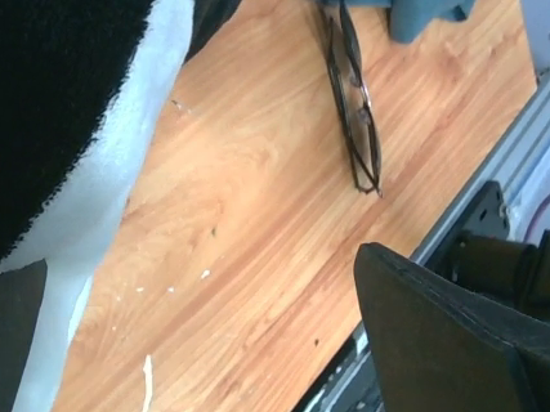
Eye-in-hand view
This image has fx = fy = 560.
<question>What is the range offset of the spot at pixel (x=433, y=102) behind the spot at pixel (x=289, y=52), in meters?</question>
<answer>The spot at pixel (x=433, y=102) is farther by 0.136 metres.</answer>
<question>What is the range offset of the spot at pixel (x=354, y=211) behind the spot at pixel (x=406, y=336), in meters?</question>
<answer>The spot at pixel (x=354, y=211) is farther by 0.320 metres.</answer>
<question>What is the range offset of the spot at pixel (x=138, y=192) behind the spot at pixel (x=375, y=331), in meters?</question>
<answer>The spot at pixel (x=138, y=192) is farther by 0.160 metres.</answer>
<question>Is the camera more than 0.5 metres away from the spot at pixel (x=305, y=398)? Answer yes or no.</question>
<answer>No.</answer>
